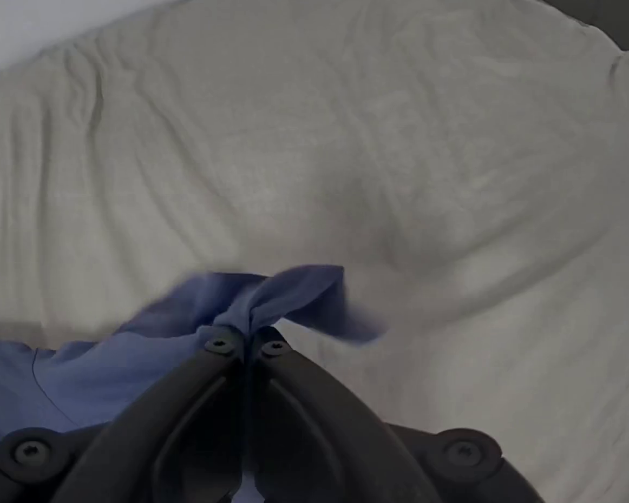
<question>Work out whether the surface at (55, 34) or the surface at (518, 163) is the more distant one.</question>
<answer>the surface at (55, 34)</answer>
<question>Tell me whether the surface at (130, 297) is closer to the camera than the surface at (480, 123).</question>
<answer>yes</answer>
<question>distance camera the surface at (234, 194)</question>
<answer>approximately 254 millimeters</answer>
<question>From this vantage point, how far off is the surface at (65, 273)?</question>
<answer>approximately 226 millimeters</answer>
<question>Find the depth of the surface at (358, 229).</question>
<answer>approximately 238 millimeters</answer>
